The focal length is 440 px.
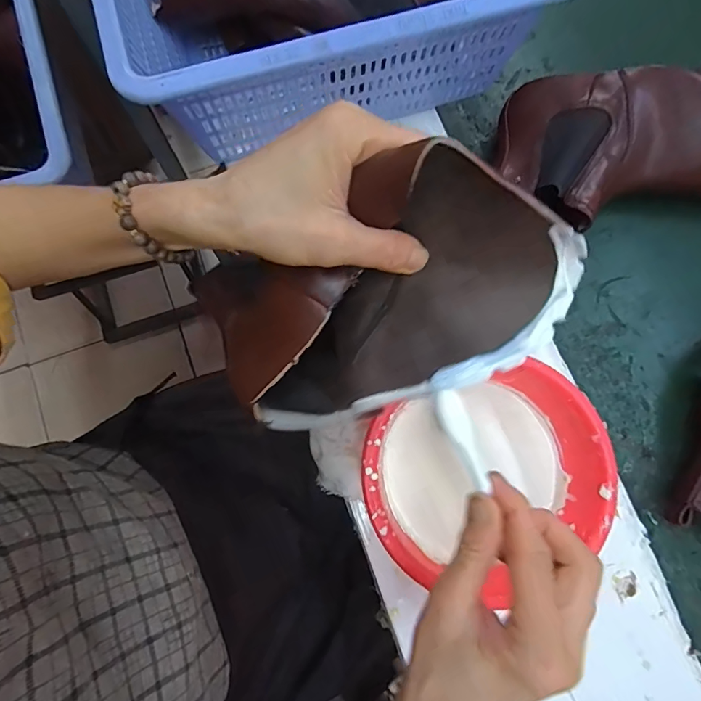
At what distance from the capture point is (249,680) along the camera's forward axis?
388 millimetres

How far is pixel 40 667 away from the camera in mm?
172

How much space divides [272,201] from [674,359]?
470mm

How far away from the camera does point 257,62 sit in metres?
0.32

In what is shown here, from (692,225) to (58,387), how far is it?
4.529ft

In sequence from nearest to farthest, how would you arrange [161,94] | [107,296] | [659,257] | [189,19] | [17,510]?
[17,510]
[161,94]
[189,19]
[659,257]
[107,296]

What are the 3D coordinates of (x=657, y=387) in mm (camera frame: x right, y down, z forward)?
(324, 39, 467)

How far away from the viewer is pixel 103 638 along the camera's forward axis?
213 millimetres

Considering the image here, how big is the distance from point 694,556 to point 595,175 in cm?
38.5

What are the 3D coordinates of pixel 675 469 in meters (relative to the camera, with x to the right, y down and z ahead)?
(0.326, 0.119, 0.444)

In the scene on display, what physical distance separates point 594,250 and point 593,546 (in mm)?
313

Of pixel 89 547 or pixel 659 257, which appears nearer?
pixel 89 547

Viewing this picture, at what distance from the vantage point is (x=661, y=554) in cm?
43.1

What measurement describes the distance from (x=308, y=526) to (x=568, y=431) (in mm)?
272

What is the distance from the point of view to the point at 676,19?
1.896ft

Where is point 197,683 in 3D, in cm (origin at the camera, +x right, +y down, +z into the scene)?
(-8.8, 19.1, 25.4)

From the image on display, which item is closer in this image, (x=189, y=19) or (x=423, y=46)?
(x=423, y=46)

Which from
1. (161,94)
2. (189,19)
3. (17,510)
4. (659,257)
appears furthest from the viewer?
(659,257)

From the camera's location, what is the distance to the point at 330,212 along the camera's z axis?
221 millimetres

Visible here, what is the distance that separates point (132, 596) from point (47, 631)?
6.1 centimetres

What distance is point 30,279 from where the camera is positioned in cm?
31.7

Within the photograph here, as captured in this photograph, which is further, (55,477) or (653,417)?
(653,417)

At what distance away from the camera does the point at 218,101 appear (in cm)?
36.5
